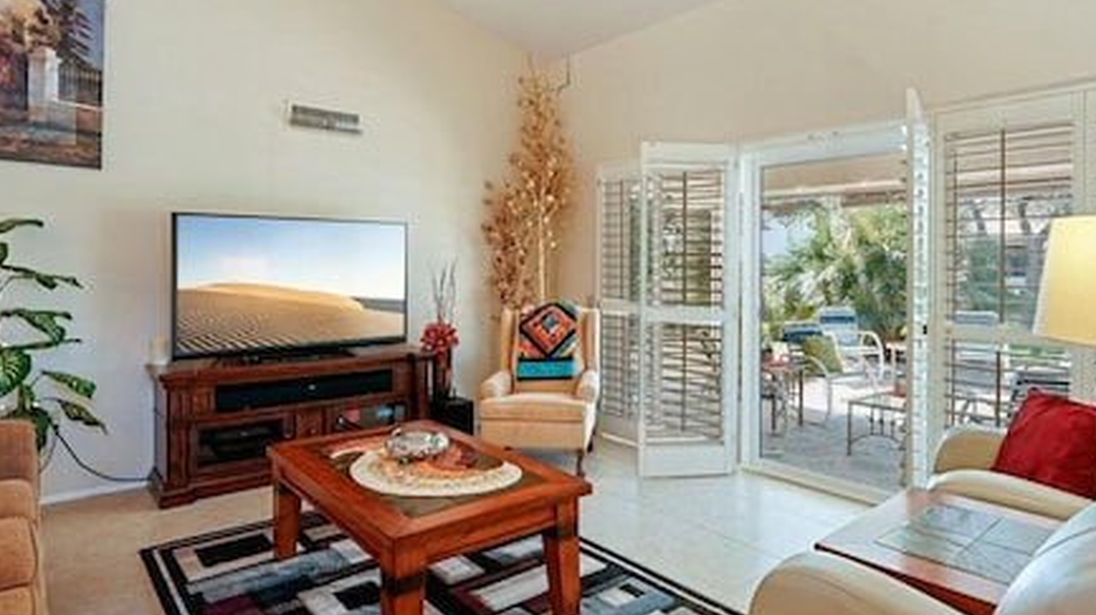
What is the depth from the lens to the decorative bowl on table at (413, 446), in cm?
254.1
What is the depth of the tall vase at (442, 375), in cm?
442.2
